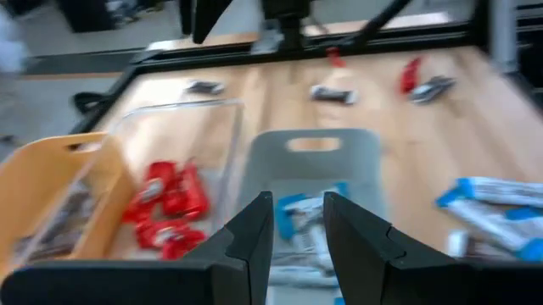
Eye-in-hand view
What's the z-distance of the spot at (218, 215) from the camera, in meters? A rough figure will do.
0.34m

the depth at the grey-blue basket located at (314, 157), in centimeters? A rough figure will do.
33cm

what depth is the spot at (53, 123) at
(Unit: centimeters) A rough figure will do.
223cm

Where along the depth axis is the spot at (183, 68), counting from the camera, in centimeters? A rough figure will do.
63cm

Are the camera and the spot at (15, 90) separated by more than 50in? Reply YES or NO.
YES

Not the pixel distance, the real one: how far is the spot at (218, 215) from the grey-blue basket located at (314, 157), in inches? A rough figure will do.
5in

